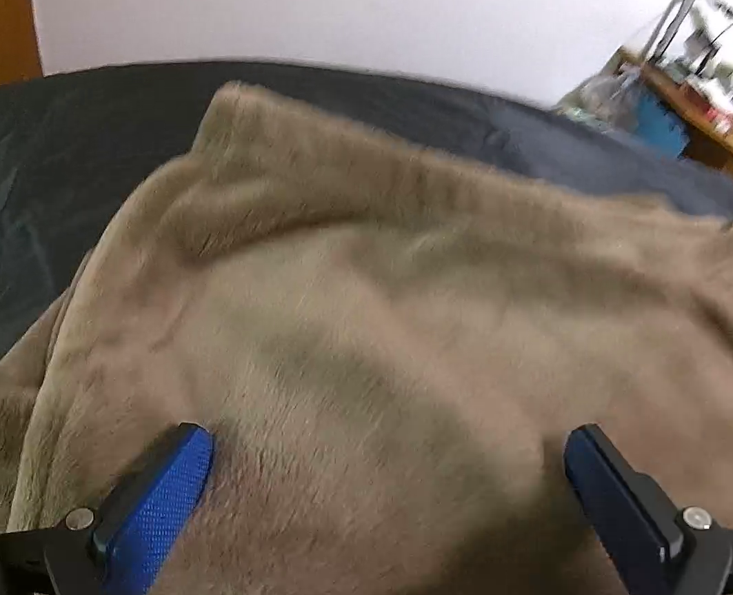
fuzzy tan garment pixel:
(397, 304)
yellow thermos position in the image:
no yellow thermos in view
the spot at pixel (448, 213) observed depth:
15 cm
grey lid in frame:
false
